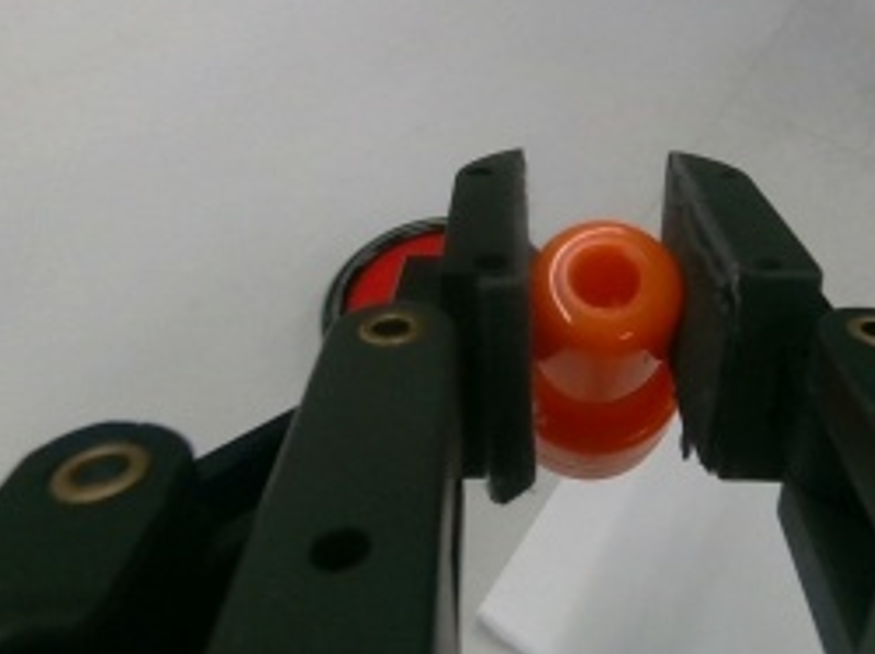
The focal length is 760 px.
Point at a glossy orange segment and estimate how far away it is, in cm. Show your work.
Position in the image: (607, 281)
Edges: (607, 222), (607, 473)
Apparent size = 473 - 222 = 251 px
True size ~ 3.6 cm
Distance from the camera = focal length * true size / apparent size = 760 * 3.6 / 251 = 10.9 cm
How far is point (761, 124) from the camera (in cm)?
28.5
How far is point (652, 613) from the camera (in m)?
0.173
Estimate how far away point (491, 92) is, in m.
0.287
